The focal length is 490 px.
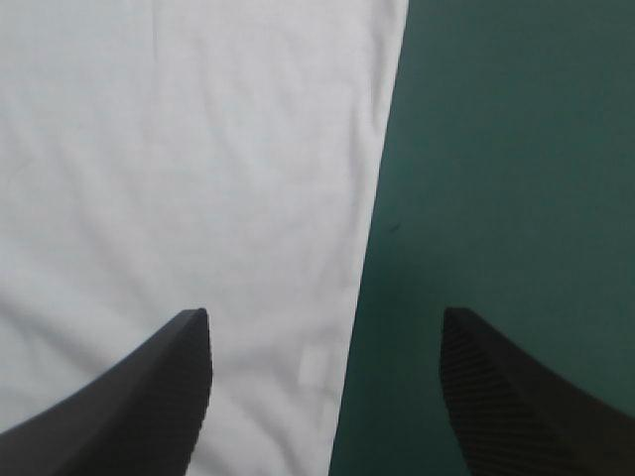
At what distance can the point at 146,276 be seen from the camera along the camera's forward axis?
0.265 meters

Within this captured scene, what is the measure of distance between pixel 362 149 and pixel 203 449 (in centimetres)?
17.8

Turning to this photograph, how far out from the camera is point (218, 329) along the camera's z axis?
26.1 cm

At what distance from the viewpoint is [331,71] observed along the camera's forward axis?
265 mm

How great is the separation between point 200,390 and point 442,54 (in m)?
0.216

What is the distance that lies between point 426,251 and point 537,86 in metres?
0.104

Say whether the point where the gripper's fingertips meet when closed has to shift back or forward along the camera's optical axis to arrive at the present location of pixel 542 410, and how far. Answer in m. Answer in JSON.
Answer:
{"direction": "back", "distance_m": 0.047}

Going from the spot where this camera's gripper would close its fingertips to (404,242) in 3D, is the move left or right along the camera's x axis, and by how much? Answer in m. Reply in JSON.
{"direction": "right", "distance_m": 0.045}

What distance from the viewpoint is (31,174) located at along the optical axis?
0.270 meters

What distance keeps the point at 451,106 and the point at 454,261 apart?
0.082 meters

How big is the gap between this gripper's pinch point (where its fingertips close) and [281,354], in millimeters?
143

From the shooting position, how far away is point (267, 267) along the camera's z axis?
26.1 cm

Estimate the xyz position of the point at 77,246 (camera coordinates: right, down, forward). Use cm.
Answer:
(-12.9, 1.7, 26.7)

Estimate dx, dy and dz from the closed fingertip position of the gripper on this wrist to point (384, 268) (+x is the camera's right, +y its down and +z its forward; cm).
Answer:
(3.5, -0.4, 13.7)

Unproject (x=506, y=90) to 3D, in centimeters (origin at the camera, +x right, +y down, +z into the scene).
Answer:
(10.0, -6.5, 25.9)

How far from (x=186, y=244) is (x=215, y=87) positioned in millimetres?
87

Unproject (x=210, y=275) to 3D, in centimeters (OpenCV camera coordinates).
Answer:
(-5.7, 3.2, 26.3)

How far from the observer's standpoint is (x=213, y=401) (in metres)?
0.257

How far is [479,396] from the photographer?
0.097m

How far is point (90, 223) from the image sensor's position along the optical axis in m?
0.267

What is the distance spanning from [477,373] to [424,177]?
172 millimetres

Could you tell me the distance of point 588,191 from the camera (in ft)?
0.830
